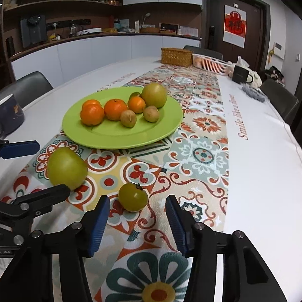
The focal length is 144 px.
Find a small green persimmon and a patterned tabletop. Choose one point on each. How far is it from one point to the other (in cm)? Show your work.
Small green persimmon: pixel (132, 197), depth ≈ 12.7 cm
Patterned tabletop: pixel (201, 153), depth ≈ 19.3 cm
Difference in the image plane ≈ 10.5 cm
Depth difference = 19.3 - 12.7 = 6.6 cm
Total distance = √(difference in the image plane² + depth difference²) = √(10.5² + 6.6²) = 12.4 cm
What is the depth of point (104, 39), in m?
1.05
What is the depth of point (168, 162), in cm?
18.4
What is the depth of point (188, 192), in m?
0.15
